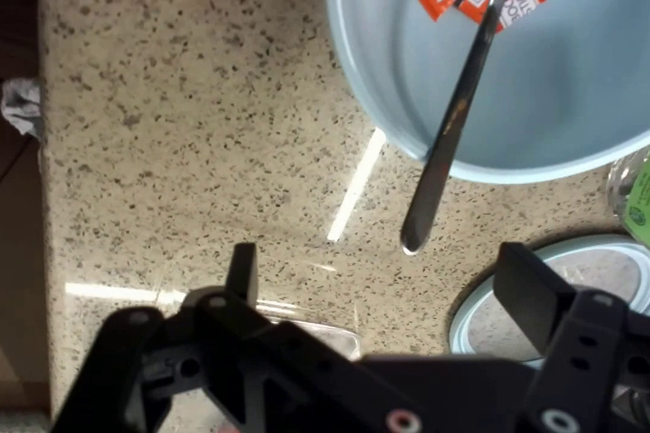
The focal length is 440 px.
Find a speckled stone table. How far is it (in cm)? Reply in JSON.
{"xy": [179, 150], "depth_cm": 25.2}
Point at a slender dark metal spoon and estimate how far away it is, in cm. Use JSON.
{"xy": [454, 118], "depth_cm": 17.2}
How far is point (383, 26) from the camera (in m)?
0.194
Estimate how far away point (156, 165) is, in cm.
25.7
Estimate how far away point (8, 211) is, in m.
0.655
